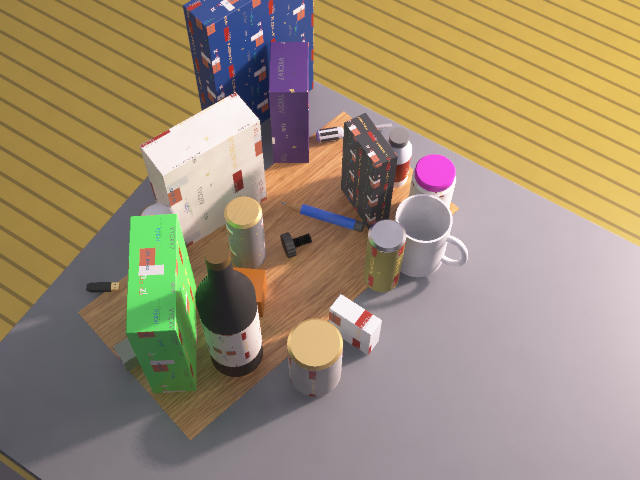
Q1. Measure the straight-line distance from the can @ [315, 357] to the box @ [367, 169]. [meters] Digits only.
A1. 0.28

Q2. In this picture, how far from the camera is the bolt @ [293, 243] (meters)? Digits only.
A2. 1.32

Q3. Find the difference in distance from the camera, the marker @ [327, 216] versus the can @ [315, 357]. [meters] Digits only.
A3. 0.21

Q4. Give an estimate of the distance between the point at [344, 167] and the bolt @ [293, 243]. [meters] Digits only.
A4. 0.14

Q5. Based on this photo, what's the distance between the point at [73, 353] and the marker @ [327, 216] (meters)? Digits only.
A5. 0.43

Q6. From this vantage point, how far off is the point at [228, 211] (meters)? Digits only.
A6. 1.24

